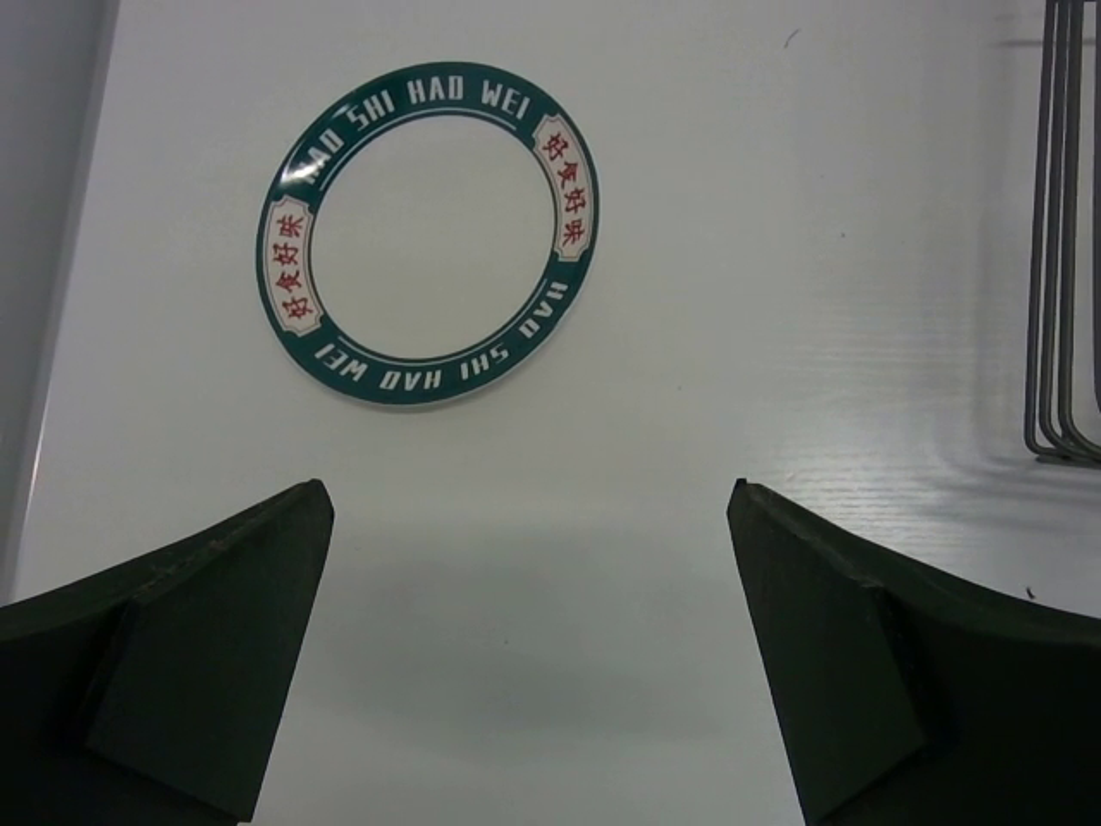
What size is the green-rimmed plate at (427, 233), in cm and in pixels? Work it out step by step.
True size ≈ 18.4 cm
Edge pixels: (297, 363), (556, 103)
Apparent size = sqrt((556 - 297)^2 + (363 - 103)^2) = 367 px
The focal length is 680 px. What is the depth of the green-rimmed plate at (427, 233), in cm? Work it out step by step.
Depth = focal length * true size / apparent size = 680 * 18.4 / 367 = 34.1 cm
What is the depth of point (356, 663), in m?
0.32
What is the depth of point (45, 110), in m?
0.43
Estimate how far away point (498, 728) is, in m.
0.30
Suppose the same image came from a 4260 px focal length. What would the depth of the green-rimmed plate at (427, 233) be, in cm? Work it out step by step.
Depth = focal length * true size / apparent size = 4260 * 18.4 / 367 = 213.6 cm
